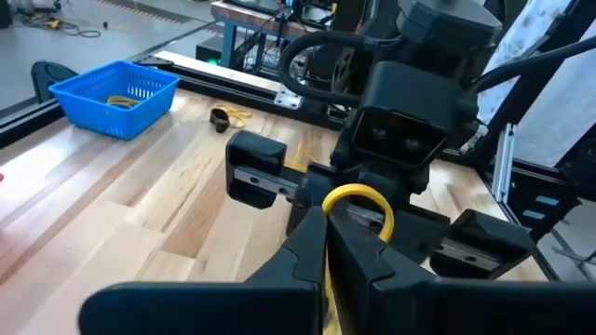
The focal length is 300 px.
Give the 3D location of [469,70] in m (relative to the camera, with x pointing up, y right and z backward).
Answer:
(0.061, 0.104, -0.184)

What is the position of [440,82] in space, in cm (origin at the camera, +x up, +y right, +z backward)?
(4.5, 7.3, -15.5)

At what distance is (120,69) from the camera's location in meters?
0.51

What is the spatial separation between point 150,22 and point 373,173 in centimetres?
440.9

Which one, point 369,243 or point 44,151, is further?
point 44,151

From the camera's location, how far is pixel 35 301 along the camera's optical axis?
0.24 m

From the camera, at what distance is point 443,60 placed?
0.606 ft

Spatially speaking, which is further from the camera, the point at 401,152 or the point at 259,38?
the point at 259,38

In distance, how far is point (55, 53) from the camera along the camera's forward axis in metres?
2.49

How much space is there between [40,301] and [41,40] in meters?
3.39

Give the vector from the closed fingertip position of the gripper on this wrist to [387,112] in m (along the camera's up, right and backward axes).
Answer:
(0.048, 0.033, -0.040)

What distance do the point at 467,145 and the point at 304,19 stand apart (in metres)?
1.23

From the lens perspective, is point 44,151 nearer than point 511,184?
Yes

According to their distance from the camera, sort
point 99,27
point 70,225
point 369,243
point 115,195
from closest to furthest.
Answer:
1. point 369,243
2. point 70,225
3. point 115,195
4. point 99,27

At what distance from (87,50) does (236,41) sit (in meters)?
1.92

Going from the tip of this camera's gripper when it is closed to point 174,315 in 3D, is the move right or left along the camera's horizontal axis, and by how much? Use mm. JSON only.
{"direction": "left", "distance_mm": 25}

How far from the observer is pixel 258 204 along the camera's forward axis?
0.711 ft

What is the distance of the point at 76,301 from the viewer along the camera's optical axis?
0.809ft

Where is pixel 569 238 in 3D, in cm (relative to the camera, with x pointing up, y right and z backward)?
(-44.7, 175.2, -194.0)

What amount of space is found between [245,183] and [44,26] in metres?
3.86

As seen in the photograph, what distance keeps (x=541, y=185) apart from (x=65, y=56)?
10.684ft

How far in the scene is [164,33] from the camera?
3480 mm

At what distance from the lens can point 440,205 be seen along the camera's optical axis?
489mm

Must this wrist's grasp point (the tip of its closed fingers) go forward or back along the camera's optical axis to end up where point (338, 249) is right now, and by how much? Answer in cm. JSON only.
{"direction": "back", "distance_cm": 2.7}

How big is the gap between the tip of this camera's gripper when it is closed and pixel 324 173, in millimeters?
73

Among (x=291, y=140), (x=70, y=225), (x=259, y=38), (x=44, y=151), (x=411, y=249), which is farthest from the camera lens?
(x=259, y=38)

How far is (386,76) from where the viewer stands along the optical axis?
0.510 ft
